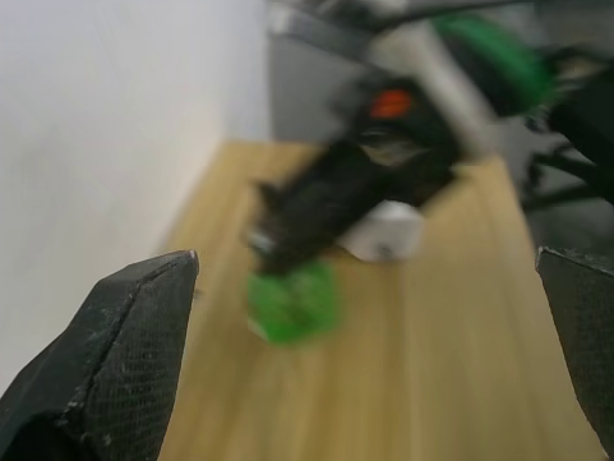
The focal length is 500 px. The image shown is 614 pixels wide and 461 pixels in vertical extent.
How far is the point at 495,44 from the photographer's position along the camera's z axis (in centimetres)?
18.7

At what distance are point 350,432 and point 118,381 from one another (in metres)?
0.215

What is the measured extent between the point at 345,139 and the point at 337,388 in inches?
5.75

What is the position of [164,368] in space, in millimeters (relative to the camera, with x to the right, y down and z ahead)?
(-23, 22, 82)

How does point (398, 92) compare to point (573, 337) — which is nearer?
point (573, 337)

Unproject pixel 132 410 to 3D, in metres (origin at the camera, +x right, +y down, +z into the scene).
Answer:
(-0.024, 0.024, 0.070)

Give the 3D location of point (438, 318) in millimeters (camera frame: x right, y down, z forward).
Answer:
(82, 55, 316)

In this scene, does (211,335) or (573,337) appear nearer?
(573,337)

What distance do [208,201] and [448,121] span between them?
27.3 centimetres

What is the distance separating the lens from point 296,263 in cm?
22.5

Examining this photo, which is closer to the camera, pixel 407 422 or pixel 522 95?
pixel 522 95

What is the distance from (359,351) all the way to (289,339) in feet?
0.139

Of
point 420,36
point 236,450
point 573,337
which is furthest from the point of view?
point 236,450

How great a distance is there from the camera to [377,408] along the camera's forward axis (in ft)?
0.883

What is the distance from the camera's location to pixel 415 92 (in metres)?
0.186

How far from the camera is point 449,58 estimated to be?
0.185 meters

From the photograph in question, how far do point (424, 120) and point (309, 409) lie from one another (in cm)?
16.4

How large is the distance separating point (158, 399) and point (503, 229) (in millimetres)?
355

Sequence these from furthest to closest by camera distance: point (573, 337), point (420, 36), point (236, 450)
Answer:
point (236, 450), point (420, 36), point (573, 337)

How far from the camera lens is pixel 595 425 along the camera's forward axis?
8.1cm

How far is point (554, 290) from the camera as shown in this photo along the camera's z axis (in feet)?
0.314

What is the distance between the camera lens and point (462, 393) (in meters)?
0.275

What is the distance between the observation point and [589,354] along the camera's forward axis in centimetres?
8.3
